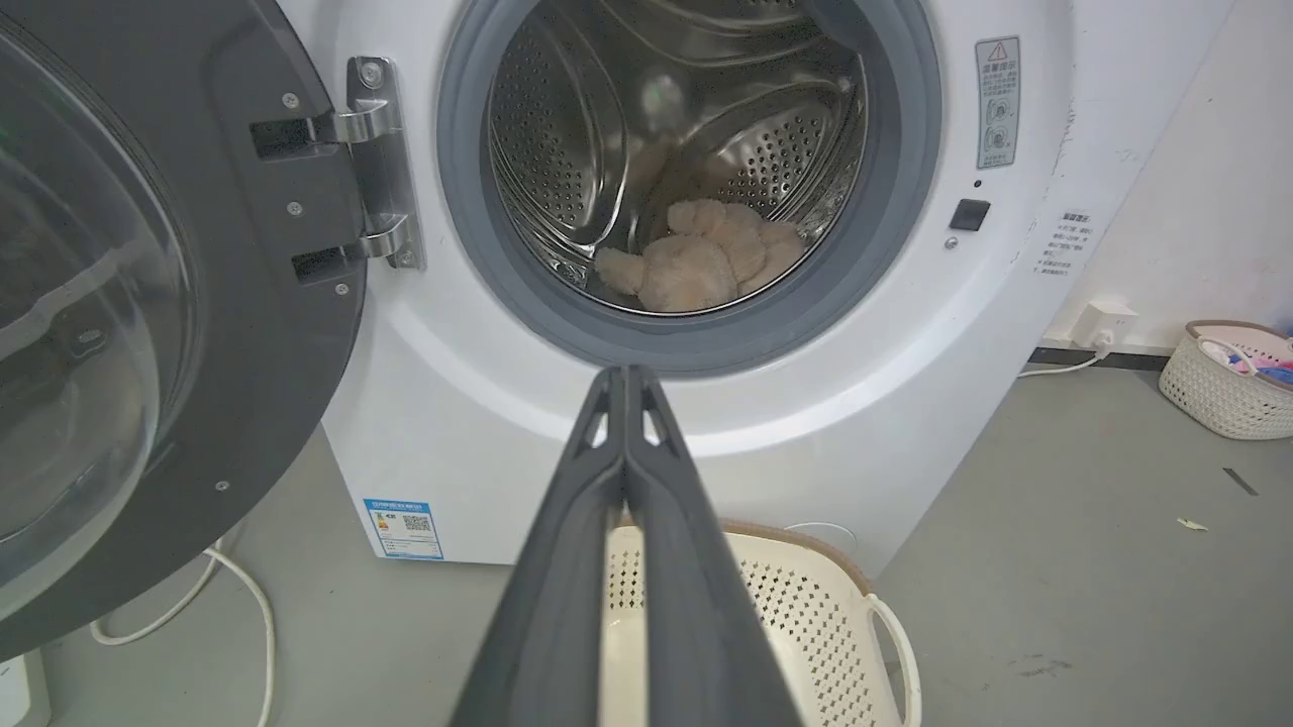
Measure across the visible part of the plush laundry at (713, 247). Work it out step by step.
True size ~ 22.0 cm
Edges: (622, 293), (766, 221)
Apparent size = sqrt((766 - 622)**2 + (293 - 221)**2) = 161 px
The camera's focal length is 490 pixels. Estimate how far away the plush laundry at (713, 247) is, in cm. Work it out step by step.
Depth = focal length * true size / apparent size = 490 * 22.0 / 161 = 67.0 cm
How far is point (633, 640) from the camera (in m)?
0.529
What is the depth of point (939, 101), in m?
0.308
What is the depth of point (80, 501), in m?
0.209
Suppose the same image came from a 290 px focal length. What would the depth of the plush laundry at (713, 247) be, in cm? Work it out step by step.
Depth = focal length * true size / apparent size = 290 * 22.0 / 161 = 39.6 cm
